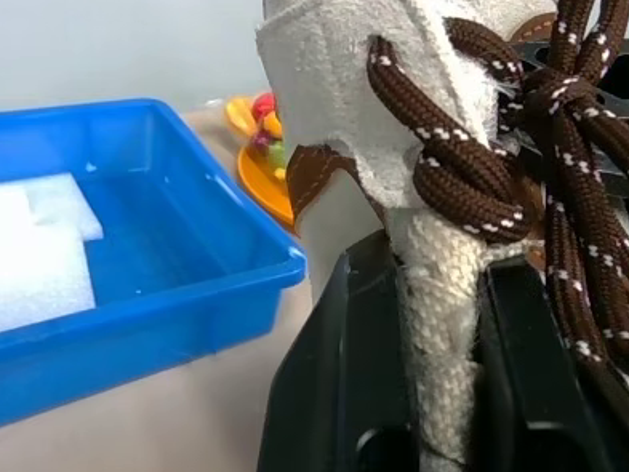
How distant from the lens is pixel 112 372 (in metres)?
0.324

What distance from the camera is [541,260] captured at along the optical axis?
3.00 inches

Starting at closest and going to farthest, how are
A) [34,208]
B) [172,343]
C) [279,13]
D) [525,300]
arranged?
1. [525,300]
2. [279,13]
3. [172,343]
4. [34,208]

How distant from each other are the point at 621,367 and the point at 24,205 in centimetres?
40.5

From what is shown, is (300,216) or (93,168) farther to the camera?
(93,168)

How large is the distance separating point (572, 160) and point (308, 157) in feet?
0.154

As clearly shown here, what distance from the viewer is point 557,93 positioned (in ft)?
0.249

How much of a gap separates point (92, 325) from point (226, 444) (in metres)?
0.087

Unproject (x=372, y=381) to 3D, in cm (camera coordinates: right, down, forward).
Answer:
(0.6, 1.4, 6.1)

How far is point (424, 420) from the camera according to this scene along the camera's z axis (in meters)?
0.068

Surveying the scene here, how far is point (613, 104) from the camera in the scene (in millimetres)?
86

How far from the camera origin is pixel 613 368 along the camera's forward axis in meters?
0.065

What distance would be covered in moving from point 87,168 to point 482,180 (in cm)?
43.9

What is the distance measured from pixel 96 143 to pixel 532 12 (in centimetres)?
40.9

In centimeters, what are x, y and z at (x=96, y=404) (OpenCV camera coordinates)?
(-10.8, 8.4, 32.6)

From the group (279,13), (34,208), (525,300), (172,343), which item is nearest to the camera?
(525,300)

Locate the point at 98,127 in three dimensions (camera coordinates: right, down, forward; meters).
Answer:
(-0.154, -0.078, 0.464)

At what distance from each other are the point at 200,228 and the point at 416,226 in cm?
36.1

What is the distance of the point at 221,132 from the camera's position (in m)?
0.554

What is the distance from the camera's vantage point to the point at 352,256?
0.263 ft

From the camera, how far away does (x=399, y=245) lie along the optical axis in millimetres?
79

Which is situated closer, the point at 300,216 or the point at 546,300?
the point at 546,300

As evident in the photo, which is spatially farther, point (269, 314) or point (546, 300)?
point (269, 314)
